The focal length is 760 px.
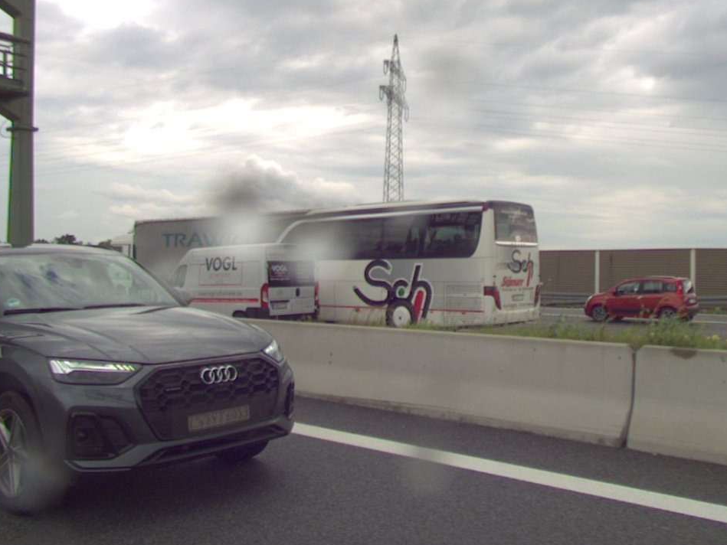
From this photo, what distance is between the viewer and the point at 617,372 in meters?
6.33

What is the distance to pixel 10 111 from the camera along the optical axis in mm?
18372

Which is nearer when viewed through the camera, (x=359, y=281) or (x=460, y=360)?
(x=460, y=360)

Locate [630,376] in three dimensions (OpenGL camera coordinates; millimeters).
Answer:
(2177, -821, -6222)

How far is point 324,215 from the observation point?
75.1ft

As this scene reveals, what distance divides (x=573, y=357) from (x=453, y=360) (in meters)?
1.26

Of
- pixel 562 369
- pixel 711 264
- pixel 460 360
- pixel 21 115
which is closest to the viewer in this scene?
pixel 562 369

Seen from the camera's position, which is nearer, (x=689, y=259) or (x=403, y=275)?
(x=403, y=275)

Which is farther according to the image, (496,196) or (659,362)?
(496,196)

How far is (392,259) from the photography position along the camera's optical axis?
21165mm

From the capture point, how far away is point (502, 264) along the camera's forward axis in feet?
61.2

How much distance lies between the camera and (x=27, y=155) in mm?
18645

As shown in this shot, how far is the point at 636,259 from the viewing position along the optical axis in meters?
40.9

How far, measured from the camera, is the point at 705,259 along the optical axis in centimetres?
3891

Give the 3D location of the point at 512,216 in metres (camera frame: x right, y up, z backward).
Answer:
(3.62, 1.32, -18.49)

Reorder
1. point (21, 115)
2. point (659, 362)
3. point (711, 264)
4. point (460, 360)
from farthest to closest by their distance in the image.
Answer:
point (711, 264) > point (21, 115) > point (460, 360) > point (659, 362)

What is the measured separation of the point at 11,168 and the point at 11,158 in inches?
9.2

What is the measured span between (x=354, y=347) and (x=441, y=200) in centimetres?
1238

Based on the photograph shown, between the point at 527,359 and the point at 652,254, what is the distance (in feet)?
119

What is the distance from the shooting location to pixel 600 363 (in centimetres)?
636

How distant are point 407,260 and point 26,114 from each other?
10197 millimetres

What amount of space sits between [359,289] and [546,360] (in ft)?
49.6

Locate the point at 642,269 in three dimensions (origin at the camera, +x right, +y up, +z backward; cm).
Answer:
(1495, 17, -4075)
